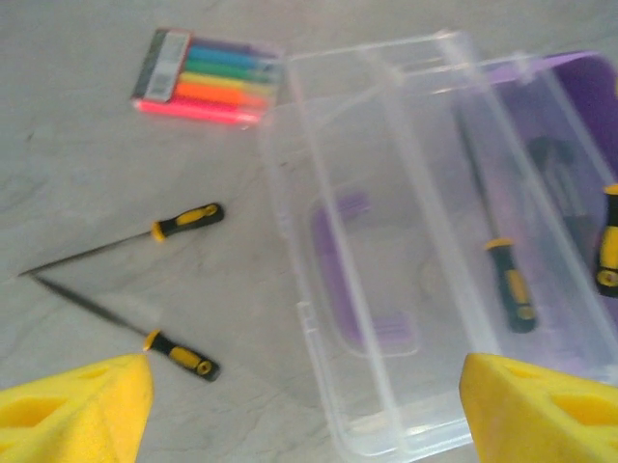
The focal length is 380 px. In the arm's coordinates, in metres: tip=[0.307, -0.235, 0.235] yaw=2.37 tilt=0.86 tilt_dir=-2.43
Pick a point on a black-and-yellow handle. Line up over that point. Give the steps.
Black-and-yellow handle: pixel (512, 284)
Going straight down, the gripper lands at: (278, 386)
Offset right in the picture ≈ 0.144 m
Offset up in the picture ≈ 0.057 m
Picture right, in the arm's axes = (cos(yaw), sin(yaw)) = (cos(2.37), sin(2.37)) = (-0.717, 0.697)
Picture up, in the arm's axes = (-sin(yaw), cos(yaw)) = (-0.697, -0.717)
Move = offset right × picture right + offset up × picture up = 0.144 × (-0.717, 0.697) + 0.057 × (-0.697, -0.717) = (-0.143, 0.059) m
Goal = tip + move = (0.307, -0.235) + (-0.143, 0.059) = (0.164, -0.176) m
Distance to move = √((-0.143)² + 0.059²) = 0.155 m
Lined up before moving (within 0.02 m)? 0.155 ≥ 0.02, so no
